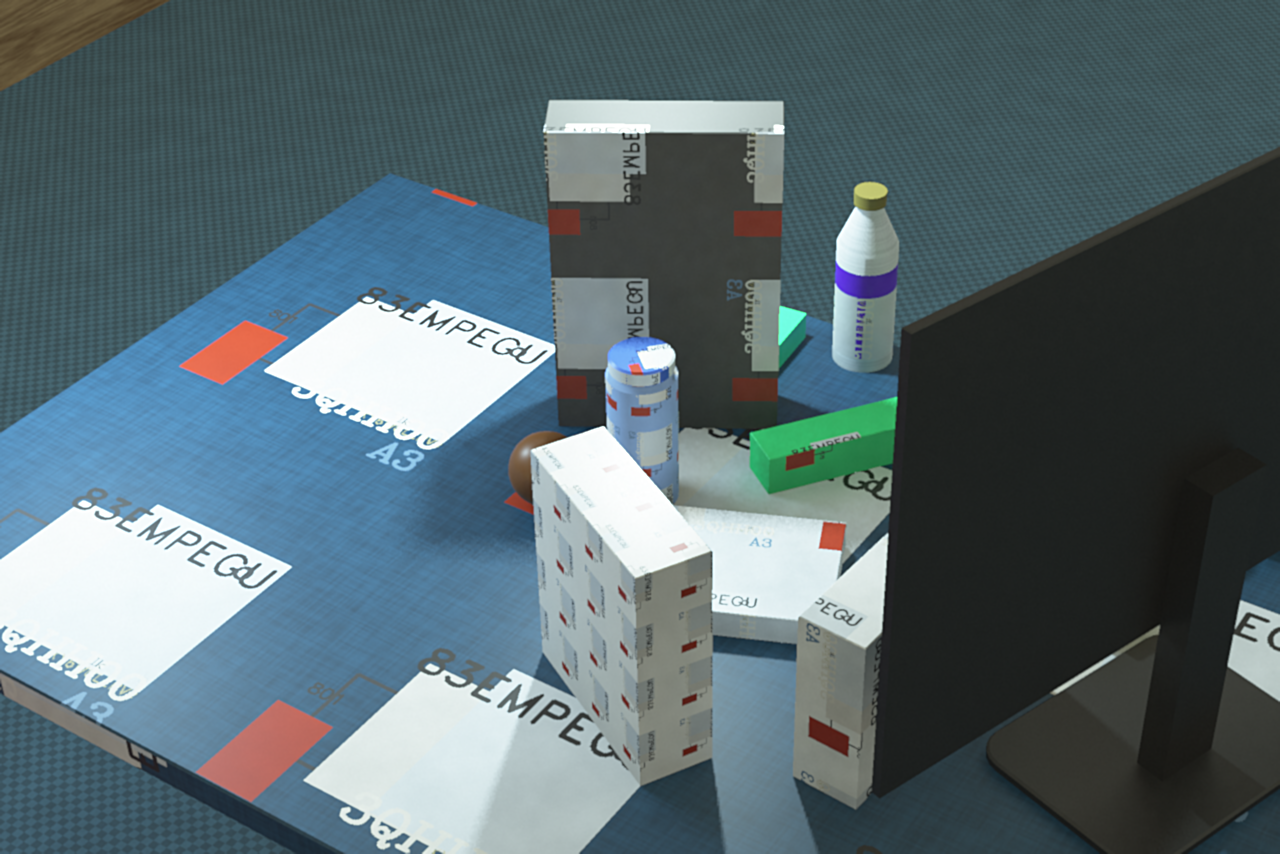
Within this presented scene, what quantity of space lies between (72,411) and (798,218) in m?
1.866

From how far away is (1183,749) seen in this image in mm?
1589

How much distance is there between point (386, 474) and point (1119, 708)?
679 millimetres

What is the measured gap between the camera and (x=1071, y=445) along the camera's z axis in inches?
52.79

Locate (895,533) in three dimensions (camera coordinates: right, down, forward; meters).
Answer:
(0.151, 0.063, 1.268)

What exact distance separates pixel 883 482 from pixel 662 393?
0.239 meters

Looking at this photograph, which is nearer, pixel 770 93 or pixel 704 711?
pixel 704 711

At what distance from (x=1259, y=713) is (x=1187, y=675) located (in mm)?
147

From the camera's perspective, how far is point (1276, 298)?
141.4 cm

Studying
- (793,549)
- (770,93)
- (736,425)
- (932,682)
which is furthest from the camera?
(770,93)

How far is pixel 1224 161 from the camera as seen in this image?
3.792 metres

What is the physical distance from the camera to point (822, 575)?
176.3cm

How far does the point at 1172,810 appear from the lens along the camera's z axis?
156.9 centimetres

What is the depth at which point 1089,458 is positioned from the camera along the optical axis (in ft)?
4.468

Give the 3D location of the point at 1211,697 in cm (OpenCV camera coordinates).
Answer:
(42.0, 19.9, 157.6)

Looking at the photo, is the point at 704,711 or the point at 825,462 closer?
the point at 704,711

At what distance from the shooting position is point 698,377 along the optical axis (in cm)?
193.9

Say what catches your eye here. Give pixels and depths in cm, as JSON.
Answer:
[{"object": "jar", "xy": [646, 408], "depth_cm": 179.7}, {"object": "bottle", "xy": [865, 284], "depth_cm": 198.2}]
